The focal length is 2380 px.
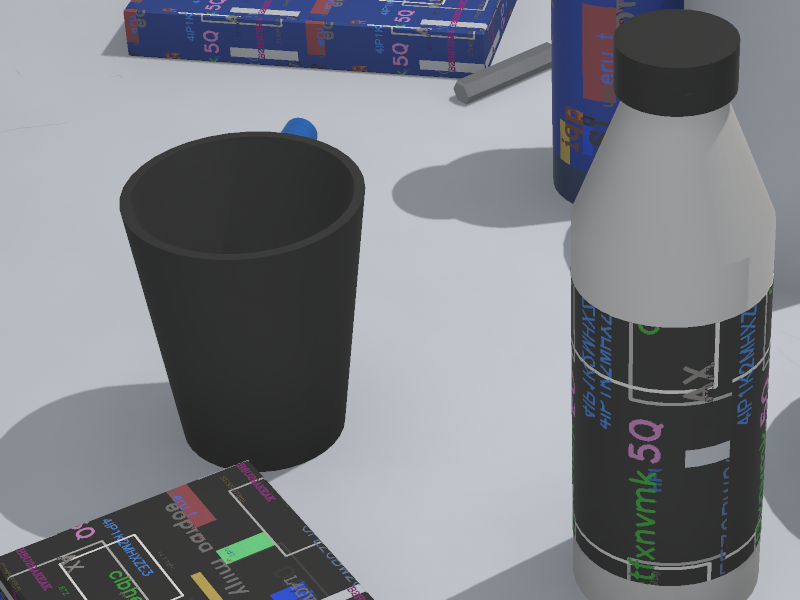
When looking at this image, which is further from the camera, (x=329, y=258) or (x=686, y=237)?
(x=329, y=258)

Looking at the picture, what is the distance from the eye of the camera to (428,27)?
2.904ft

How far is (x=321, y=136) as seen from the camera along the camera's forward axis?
0.862 metres

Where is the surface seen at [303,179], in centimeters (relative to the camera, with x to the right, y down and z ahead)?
(-2.8, -3.6, 70.2)

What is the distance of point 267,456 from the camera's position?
696mm

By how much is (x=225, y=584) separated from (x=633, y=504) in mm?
108

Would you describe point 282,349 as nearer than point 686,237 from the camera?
No

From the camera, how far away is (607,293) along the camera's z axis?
58.4 cm

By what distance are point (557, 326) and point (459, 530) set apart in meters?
0.105

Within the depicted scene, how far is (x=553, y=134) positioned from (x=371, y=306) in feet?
0.317

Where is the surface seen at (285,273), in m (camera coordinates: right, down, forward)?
(-0.031, -0.007, 0.652)

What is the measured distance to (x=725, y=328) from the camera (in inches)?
22.98

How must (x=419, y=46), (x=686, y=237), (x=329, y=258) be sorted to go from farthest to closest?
(x=419, y=46)
(x=329, y=258)
(x=686, y=237)

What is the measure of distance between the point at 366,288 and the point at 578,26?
0.360ft

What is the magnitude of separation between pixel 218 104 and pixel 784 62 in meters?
0.248

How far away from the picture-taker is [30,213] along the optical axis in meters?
0.827

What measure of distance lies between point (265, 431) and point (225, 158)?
0.270 feet

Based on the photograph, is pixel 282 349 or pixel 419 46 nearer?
pixel 282 349

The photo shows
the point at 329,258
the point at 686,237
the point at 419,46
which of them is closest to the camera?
the point at 686,237

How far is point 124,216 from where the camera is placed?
2.188 feet

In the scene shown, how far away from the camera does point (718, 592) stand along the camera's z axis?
2.073 ft

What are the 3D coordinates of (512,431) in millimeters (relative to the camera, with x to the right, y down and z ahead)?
(34, 39, 710)

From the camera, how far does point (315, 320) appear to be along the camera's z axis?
670mm
